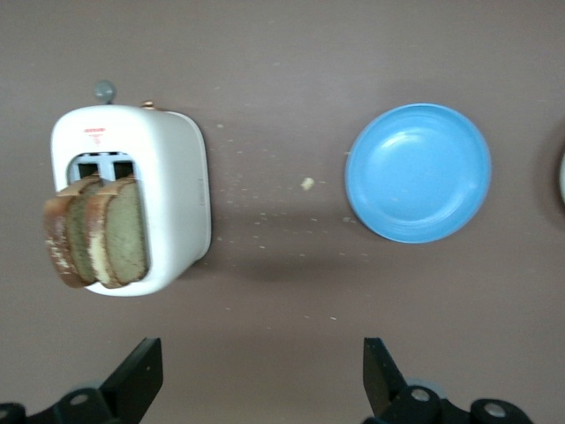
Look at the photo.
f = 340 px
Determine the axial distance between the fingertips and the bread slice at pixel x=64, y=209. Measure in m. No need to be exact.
0.16

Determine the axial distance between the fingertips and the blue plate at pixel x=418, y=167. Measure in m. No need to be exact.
0.35

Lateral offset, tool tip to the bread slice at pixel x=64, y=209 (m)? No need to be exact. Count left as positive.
+0.20

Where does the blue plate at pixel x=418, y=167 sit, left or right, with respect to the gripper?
right

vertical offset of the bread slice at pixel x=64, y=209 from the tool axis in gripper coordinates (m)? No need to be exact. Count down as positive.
-0.05

